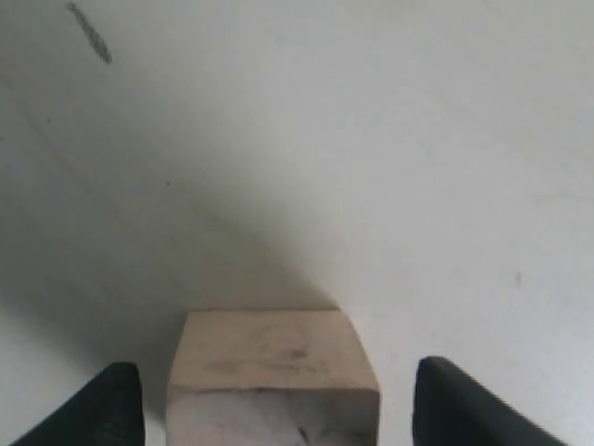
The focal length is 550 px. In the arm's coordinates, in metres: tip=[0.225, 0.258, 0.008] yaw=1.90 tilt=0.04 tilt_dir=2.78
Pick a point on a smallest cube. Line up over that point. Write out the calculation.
Smallest cube: pixel (274, 403)
Going straight down, the gripper lands at: (279, 403)
Gap right in the picture: about -0.002 m
Gap up in the picture: about 0.009 m
Picture right, in the arm's axes = (cos(yaw), sin(yaw)) = (cos(1.90), sin(1.90)) = (-0.323, 0.946)
Picture up, in the arm's axes = (-sin(yaw), cos(yaw)) = (-0.946, -0.323)
Move = gap right * picture right + gap up * picture up = -0.002 * (-0.323, 0.946) + 0.009 * (-0.946, -0.323) = (-0.008, -0.005) m
Target = tip + move = (0.225, 0.258) + (-0.008, -0.005) = (0.217, 0.253) m
Distance to move = sqrt((-0.008)^2 + (-0.005)^2) = 0.009 m
Lined up to begin with (within 0.02 m)? 0.009 < 0.02, so yes
